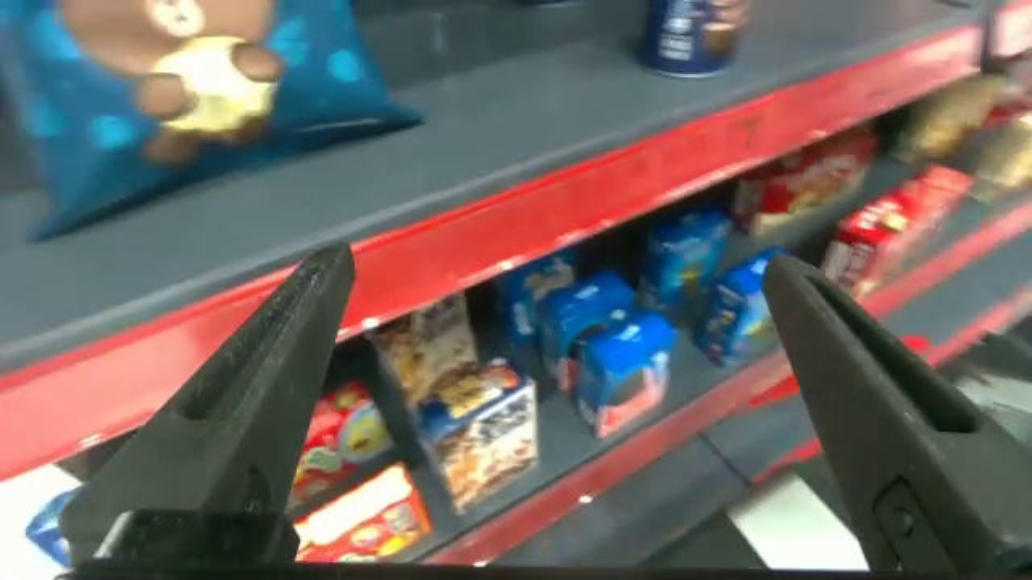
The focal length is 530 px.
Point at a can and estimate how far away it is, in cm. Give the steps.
Pixel: (694, 26)
Opposite edges: (644, 38), (739, 38)
Apparent span = 739 - 644 = 95 px
Real span: about 6.5 cm
Distance = focal length * real span / apparent span = 530 * 6.5 / 95 = 36.3 cm
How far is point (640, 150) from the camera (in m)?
0.313
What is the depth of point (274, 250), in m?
0.244
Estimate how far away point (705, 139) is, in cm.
34.0
